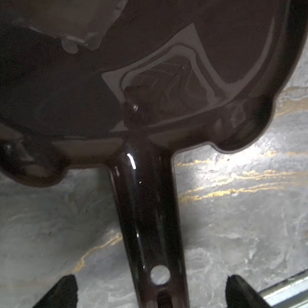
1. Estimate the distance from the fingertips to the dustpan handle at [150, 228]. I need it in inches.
Roughly 1.3 in.
